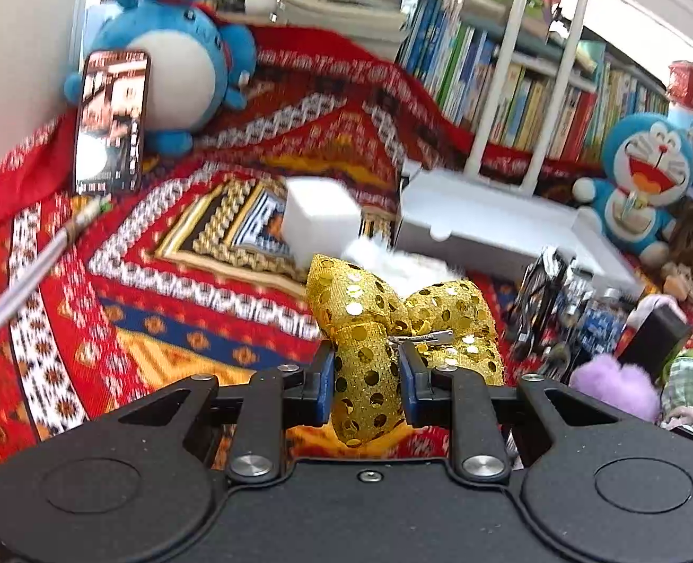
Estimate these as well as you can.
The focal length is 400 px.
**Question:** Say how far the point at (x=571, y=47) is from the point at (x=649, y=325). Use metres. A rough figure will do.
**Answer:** Approx. 0.49 m

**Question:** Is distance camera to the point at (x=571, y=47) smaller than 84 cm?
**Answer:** Yes

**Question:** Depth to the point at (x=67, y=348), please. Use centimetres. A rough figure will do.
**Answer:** Approx. 20 cm

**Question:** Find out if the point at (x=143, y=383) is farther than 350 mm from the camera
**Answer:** No

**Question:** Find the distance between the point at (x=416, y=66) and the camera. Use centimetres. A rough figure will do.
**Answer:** Approx. 53 cm

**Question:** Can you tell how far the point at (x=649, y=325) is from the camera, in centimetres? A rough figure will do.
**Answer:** Approx. 26 cm

